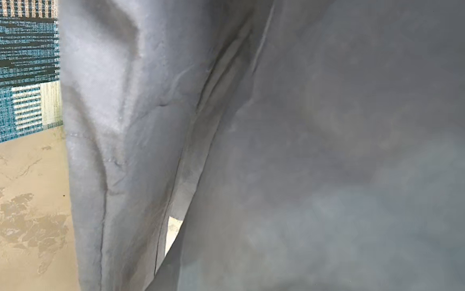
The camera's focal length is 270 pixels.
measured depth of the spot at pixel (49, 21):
55 cm
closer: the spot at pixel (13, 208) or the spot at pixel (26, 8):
The spot at pixel (13, 208)
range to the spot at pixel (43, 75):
59 cm
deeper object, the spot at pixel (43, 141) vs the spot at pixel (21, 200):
The spot at pixel (43, 141)
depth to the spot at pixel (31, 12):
51 cm
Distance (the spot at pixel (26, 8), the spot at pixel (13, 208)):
39 cm
